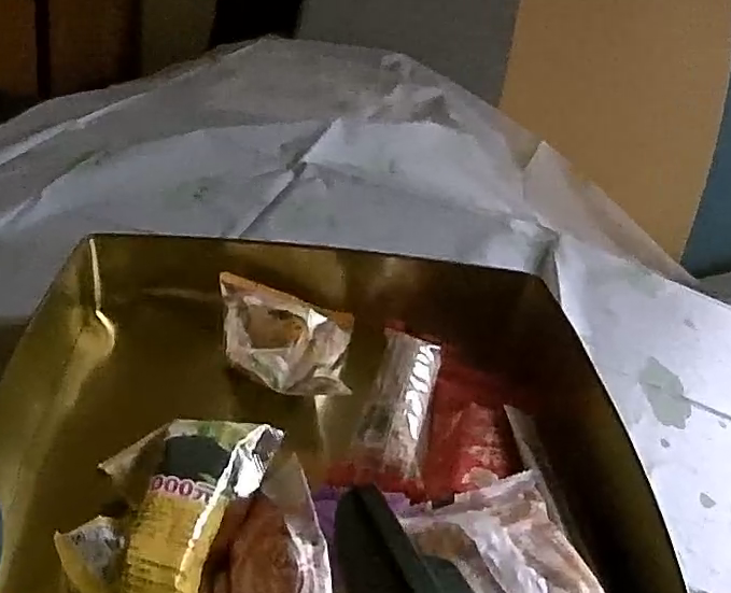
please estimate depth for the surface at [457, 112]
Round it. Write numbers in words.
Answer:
Ninety-three centimetres.
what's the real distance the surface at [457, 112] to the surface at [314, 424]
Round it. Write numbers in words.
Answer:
Seventy-one centimetres.
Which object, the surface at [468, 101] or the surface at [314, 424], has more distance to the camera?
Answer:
The surface at [468, 101].
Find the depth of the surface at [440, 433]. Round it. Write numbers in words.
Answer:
Thirty-one centimetres.
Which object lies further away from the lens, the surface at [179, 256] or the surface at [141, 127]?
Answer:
The surface at [141, 127].
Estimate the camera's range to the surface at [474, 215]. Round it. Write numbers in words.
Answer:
Fifty-seven centimetres.
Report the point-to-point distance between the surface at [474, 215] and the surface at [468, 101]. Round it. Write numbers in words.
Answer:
Fifty centimetres.
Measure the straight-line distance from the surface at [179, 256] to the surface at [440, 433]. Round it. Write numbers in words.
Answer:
Eighteen centimetres.
